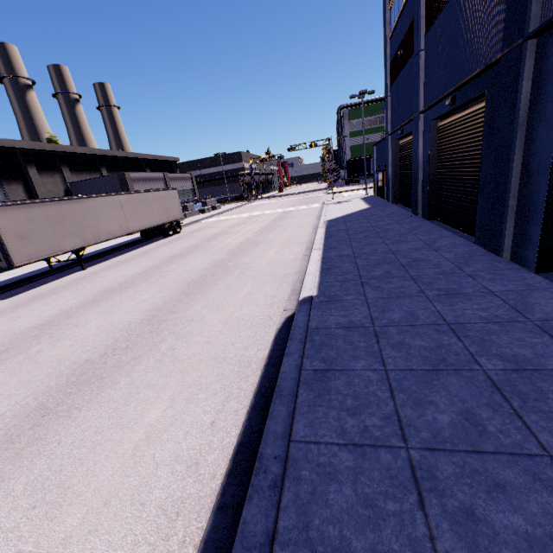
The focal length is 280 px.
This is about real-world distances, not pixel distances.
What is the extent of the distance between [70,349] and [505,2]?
1367 cm

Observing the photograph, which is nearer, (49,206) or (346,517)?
(346,517)

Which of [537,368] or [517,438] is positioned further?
[537,368]

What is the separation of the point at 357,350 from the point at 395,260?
4.93 m

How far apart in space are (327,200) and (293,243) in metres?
19.1

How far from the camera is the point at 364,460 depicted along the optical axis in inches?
112

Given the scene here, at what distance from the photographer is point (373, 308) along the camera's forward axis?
5.88m

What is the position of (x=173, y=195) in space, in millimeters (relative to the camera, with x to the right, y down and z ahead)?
(-9283, -7264, 24859)

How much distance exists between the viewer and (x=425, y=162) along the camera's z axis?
13.5 m

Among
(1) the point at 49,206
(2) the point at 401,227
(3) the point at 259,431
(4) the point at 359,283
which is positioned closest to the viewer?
(3) the point at 259,431

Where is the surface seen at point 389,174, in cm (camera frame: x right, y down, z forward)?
(879, -798, 2155)

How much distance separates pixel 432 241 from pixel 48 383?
37.9 ft

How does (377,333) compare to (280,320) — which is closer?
(377,333)

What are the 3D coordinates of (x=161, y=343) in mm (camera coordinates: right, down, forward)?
(-2650, 1538, 6352)

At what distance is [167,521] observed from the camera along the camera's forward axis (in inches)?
111

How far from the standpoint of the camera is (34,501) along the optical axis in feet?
10.6

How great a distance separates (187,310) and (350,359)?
204 inches

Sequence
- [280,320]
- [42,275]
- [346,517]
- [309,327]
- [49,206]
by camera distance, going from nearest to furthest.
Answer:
[346,517]
[309,327]
[280,320]
[49,206]
[42,275]

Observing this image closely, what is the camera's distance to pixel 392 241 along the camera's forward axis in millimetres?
10727

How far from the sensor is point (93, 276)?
1387 cm

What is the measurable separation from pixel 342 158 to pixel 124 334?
208 ft

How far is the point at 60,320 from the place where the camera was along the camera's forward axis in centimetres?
876

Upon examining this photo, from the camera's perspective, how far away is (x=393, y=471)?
269cm
